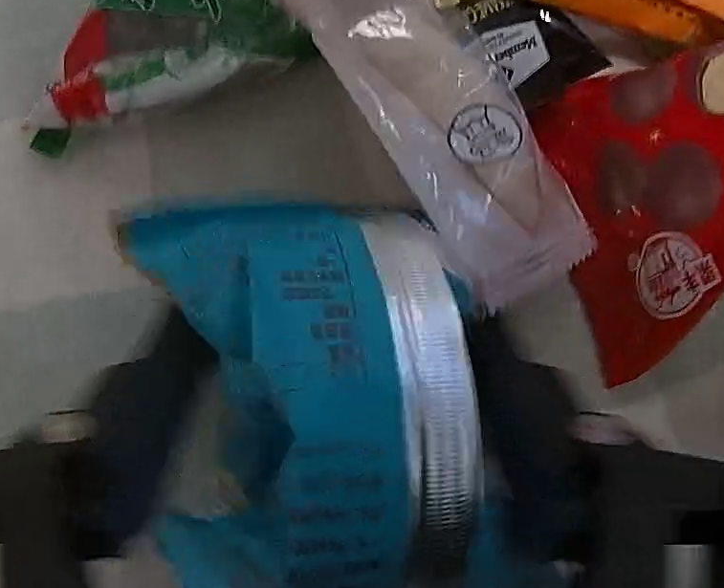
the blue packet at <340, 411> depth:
7.7 centimeters.
